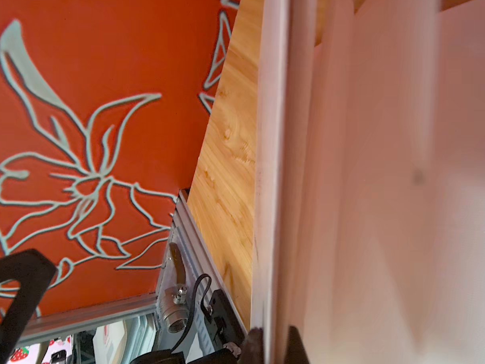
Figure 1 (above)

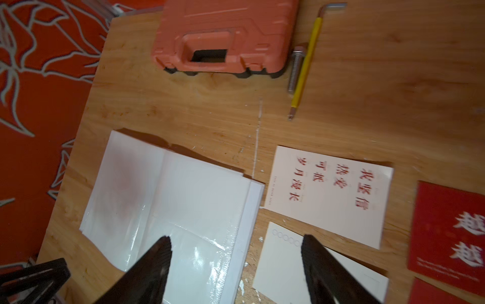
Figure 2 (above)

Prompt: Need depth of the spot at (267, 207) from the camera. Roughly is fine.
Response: 258 mm.

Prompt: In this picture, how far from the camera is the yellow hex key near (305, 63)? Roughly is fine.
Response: 270 mm.

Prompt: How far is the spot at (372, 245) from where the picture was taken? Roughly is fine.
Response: 206 mm.

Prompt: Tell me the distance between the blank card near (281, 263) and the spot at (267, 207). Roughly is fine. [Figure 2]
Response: 74 mm.

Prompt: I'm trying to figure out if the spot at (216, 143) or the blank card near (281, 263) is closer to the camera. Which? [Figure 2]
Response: The blank card near (281, 263).

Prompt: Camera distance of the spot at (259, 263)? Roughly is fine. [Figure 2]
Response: 253 mm.

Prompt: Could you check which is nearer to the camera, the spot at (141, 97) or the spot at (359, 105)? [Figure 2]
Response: The spot at (359, 105).

